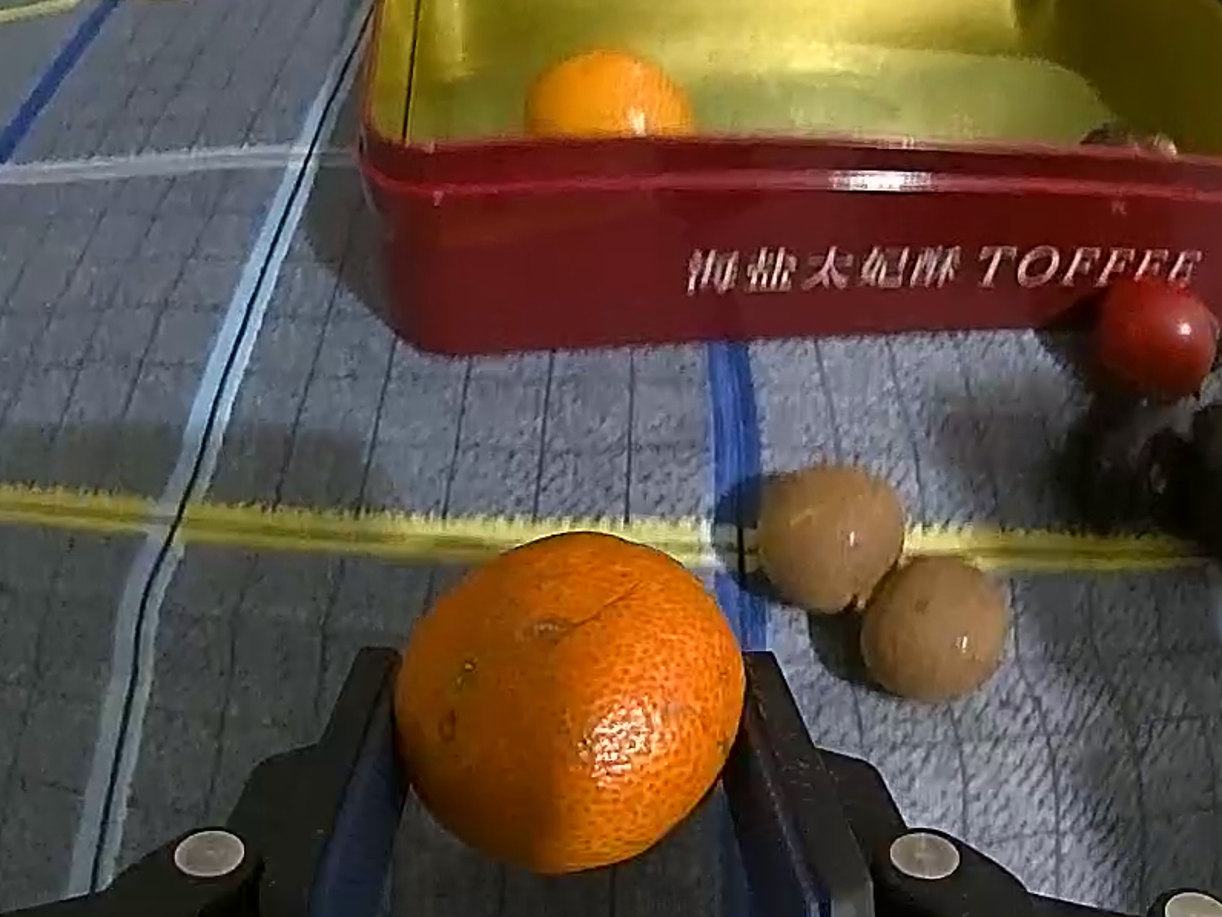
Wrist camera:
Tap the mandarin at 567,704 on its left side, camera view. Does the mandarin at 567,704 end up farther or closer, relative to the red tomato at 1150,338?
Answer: Closer
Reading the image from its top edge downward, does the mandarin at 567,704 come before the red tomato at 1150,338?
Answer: No
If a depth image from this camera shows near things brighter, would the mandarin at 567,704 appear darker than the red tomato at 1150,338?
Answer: No
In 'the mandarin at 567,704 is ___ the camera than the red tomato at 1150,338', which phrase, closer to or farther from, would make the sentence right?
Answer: Closer to
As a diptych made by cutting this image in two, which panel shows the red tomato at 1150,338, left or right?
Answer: Right
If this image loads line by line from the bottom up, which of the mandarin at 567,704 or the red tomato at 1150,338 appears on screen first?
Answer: The mandarin
